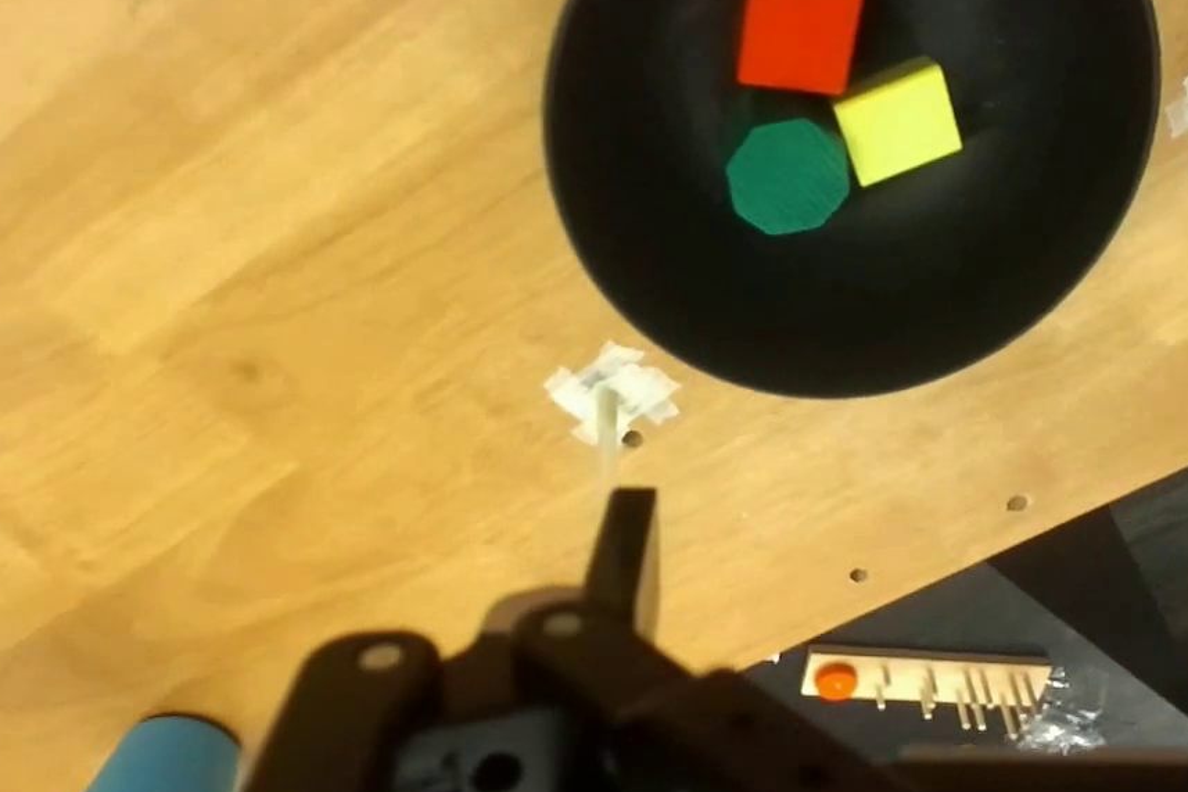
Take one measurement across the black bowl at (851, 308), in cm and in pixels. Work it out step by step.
Physical size: about 17.9 cm
Edge pixels: (546, 149), (1148, 149)
Apparent size = 1148 - 546 = 602 px
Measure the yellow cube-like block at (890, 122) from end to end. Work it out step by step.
Physical size: about 3.4 cm
Edge pixels: (845, 140), (950, 100)
Apparent size = sqrt((950 - 845)^2 + (140 - 100)^2) = 112 px
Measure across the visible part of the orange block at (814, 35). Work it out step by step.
Physical size: about 3.3 cm
Edge pixels: (743, 25), (854, 41)
Apparent size = sqrt((854 - 743)^2 + (41 - 25)^2) = 112 px
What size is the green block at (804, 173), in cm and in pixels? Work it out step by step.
Physical size: about 3.7 cm
Edge pixels: (729, 188), (847, 165)
Apparent size = sqrt((847 - 729)^2 + (188 - 165)^2) = 120 px
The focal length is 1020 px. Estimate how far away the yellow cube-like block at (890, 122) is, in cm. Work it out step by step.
Distance from the camera = focal length * physical size / apparent size = 1020 * 3.4 / 112 = 31.0 cm
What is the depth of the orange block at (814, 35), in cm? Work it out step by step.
Distance from the camera = focal length * physical size / apparent size = 1020 * 3.3 / 112 = 30.1 cm
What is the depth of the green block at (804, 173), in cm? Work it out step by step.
Distance from the camera = focal length * physical size / apparent size = 1020 * 3.7 / 120 = 31.4 cm
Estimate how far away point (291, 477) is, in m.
0.43
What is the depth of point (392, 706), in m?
0.10
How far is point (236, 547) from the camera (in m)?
0.45
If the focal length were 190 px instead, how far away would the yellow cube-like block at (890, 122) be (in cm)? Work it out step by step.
Distance from the camera = focal length * physical size / apparent size = 190 * 3.4 / 112 = 5.8 cm
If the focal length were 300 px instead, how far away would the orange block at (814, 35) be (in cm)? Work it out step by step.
Distance from the camera = focal length * physical size / apparent size = 300 * 3.3 / 112 = 8.8 cm
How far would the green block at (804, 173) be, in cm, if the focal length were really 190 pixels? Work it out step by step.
Distance from the camera = focal length * physical size / apparent size = 190 * 3.7 / 120 = 5.9 cm
